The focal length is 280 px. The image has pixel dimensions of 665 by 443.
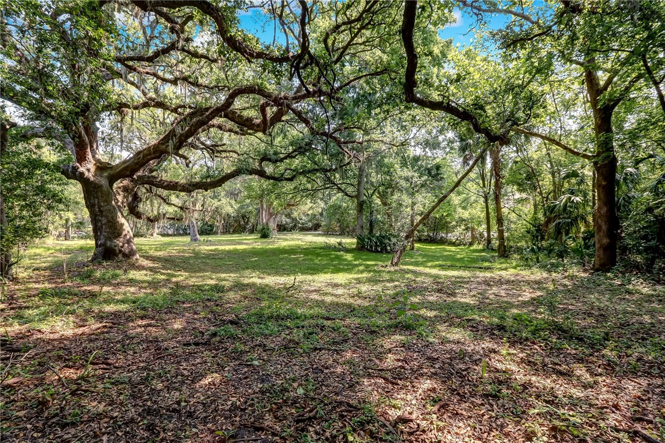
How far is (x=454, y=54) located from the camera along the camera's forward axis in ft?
31.0

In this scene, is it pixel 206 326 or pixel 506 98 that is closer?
pixel 206 326

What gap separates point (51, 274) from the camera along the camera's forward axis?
635cm

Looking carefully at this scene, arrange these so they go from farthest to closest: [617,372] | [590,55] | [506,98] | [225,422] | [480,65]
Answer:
[480,65], [506,98], [590,55], [617,372], [225,422]

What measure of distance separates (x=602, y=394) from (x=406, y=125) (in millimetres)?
11851

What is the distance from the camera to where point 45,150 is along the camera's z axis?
15.8 metres

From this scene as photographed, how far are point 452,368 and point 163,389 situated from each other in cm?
249

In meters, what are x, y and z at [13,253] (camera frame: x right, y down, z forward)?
(-6.60, 0.66, 5.70)

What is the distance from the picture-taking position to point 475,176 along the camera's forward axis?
2200 centimetres

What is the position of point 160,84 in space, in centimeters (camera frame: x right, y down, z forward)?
(-532, -424, 852)

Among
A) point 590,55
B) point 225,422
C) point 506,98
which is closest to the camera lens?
point 225,422

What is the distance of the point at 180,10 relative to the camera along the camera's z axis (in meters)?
5.18

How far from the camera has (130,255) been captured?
870cm

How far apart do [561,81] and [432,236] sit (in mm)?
19210

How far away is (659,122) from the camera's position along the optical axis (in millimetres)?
5383

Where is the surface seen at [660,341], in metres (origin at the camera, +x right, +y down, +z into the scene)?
(3.61, 1.32, 3.04)

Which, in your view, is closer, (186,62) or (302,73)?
(302,73)

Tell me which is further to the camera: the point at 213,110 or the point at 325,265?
the point at 325,265

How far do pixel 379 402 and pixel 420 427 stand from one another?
330 millimetres

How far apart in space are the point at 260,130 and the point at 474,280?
7.07m

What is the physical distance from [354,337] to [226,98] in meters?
6.10

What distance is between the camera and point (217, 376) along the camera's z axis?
2408mm

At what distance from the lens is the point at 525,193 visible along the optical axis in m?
14.8
